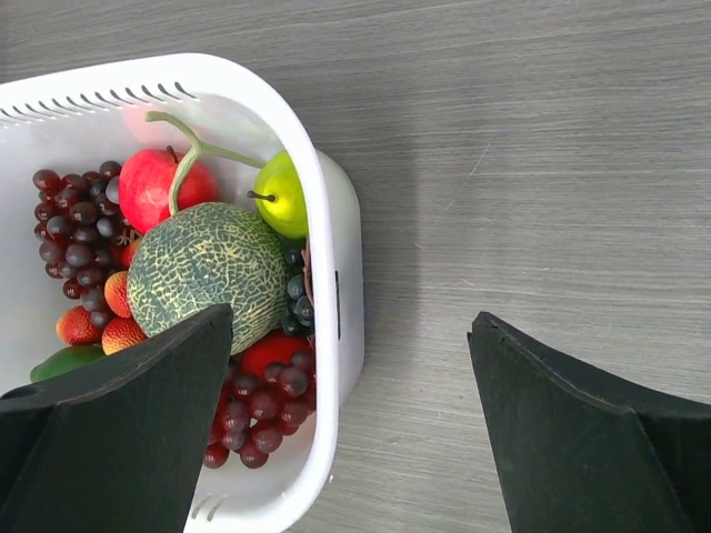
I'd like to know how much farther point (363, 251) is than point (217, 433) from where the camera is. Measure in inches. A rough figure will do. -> 3
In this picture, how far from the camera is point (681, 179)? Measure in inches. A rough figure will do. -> 12
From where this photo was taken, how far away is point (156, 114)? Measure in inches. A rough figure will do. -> 11
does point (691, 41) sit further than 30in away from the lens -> no
